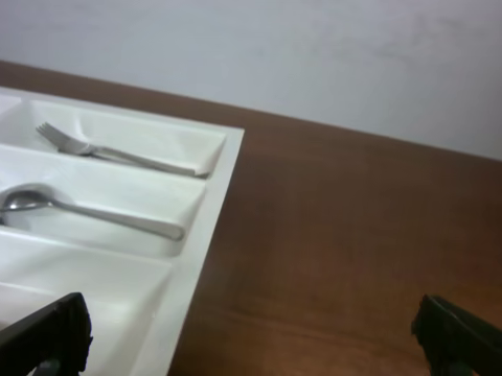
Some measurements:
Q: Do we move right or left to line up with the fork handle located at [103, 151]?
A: left
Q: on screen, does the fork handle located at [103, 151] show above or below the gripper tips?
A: above
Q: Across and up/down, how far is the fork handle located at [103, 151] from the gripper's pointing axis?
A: 18.8 centimeters left, then 6.4 centimeters down
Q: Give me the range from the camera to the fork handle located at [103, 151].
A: 42.1 centimeters
